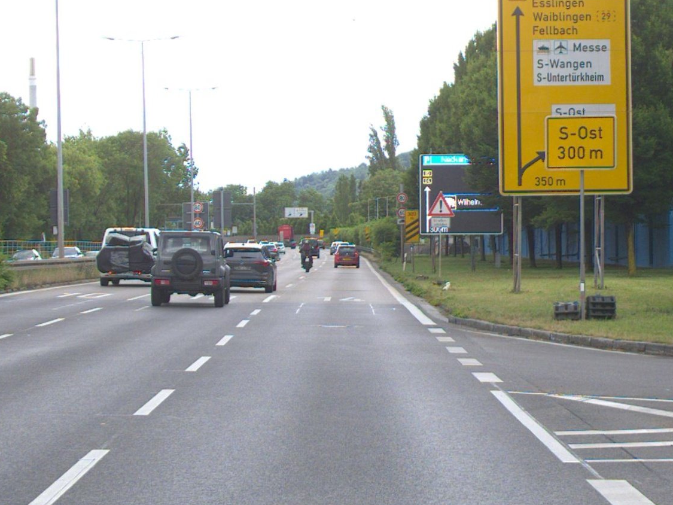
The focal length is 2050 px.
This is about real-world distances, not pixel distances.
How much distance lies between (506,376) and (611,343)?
22.8 ft

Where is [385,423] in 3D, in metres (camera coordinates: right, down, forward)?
(0.41, 1.42, 17.03)

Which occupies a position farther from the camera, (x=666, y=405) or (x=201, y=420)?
(x=666, y=405)

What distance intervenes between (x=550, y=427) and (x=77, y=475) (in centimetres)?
488

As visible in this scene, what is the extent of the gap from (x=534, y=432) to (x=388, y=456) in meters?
2.25

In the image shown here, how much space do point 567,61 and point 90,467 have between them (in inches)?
1490

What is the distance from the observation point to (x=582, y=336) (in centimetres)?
3113

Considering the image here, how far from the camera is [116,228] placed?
64.2 meters

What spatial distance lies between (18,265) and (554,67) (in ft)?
49.1

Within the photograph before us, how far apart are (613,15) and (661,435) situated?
3491 cm

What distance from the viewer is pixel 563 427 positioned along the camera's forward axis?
55.3 ft

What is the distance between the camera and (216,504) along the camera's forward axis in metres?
12.0

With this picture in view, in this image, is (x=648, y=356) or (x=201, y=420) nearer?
(x=201, y=420)

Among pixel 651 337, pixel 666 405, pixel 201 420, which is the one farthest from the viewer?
pixel 651 337

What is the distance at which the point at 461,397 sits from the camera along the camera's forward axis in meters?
19.7

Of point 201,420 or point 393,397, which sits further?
point 393,397

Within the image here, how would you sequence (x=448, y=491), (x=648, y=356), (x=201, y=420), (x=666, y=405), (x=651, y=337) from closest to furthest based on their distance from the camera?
(x=448, y=491) < (x=201, y=420) < (x=666, y=405) < (x=648, y=356) < (x=651, y=337)

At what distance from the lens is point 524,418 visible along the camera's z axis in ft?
57.8

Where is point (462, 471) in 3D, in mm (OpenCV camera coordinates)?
(842, 1457, 13715)

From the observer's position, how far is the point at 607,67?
50218 mm

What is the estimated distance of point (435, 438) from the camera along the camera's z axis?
51.7 ft

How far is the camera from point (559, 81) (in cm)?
5020

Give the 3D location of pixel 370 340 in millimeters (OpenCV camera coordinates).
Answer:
(501, 1291, 30113)
